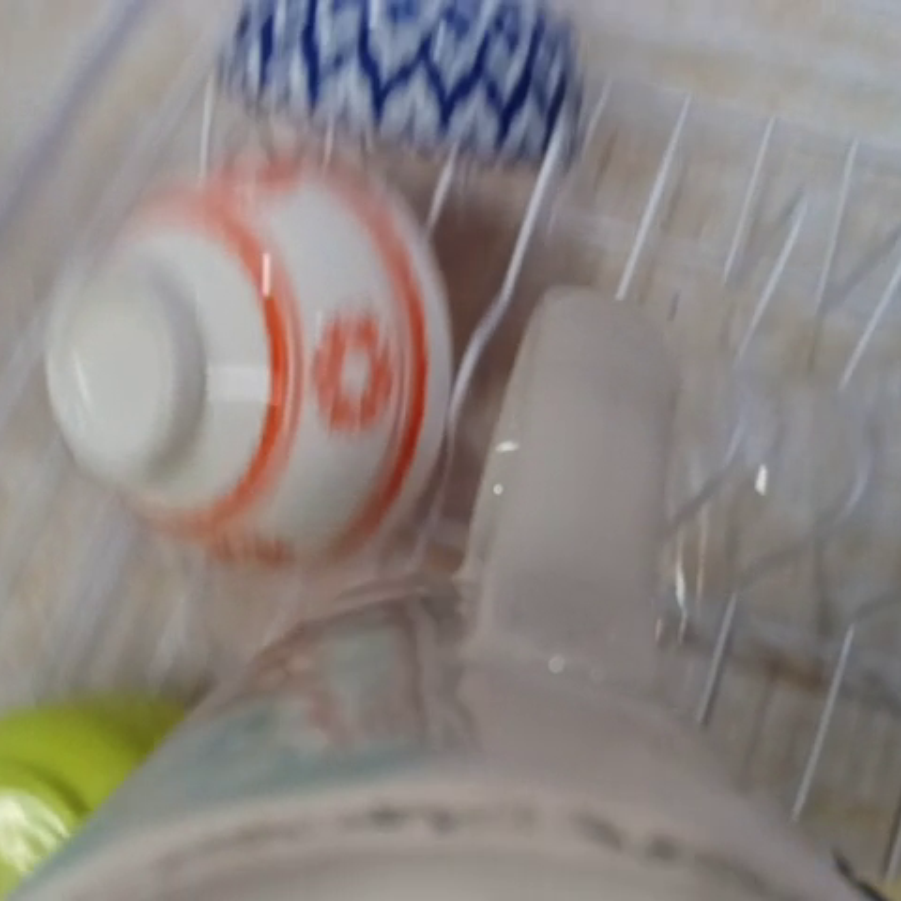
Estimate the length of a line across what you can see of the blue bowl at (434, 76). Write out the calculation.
Actual size ≈ 10.0 cm
Opposite edges: (226, 82), (580, 82)
Size in pixels = 580 - 226 = 354 px
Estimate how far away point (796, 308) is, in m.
0.306
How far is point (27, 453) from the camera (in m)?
0.346
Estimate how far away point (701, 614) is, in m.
0.275
